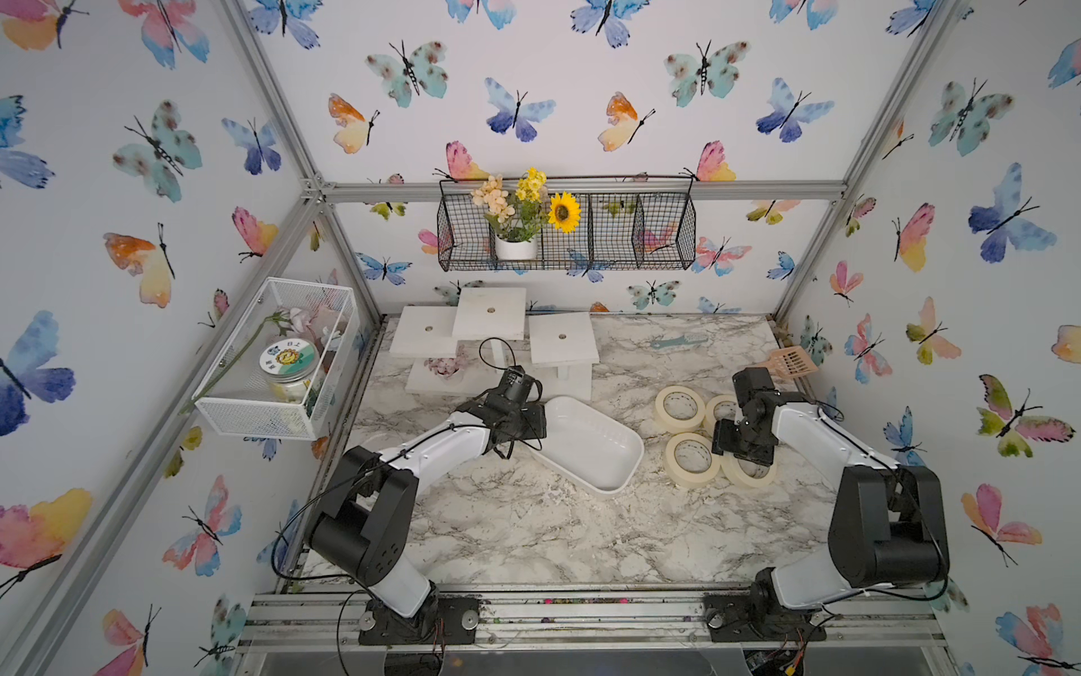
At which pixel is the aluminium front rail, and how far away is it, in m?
(275, 619), 0.766 m
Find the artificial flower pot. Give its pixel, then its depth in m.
(519, 209), 0.880 m
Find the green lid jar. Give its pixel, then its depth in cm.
(287, 366), 65.4 cm
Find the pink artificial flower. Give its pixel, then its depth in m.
(444, 366), 0.988 m
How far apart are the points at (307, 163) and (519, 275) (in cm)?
54.0
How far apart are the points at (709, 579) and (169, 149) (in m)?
1.146
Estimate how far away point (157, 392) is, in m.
0.588
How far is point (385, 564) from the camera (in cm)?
46.6
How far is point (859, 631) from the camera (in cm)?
74.6
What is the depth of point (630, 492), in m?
0.908
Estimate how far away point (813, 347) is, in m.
1.125
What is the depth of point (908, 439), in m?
0.809
